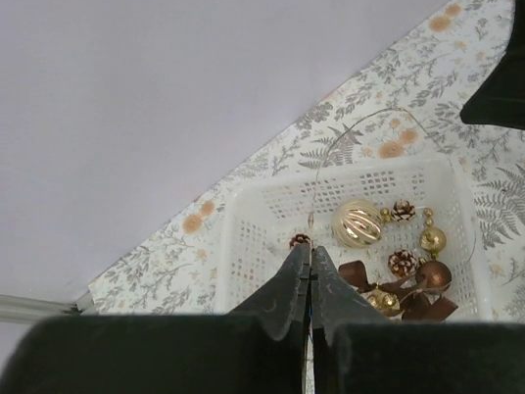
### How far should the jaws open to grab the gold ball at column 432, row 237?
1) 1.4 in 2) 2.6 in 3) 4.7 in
1

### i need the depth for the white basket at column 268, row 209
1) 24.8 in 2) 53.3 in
1

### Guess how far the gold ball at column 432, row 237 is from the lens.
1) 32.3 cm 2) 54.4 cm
2

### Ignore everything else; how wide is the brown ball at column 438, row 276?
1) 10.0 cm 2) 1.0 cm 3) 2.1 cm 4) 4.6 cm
4

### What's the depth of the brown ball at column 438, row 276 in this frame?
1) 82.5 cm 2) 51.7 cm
2

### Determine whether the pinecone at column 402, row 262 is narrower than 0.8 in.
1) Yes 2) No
2

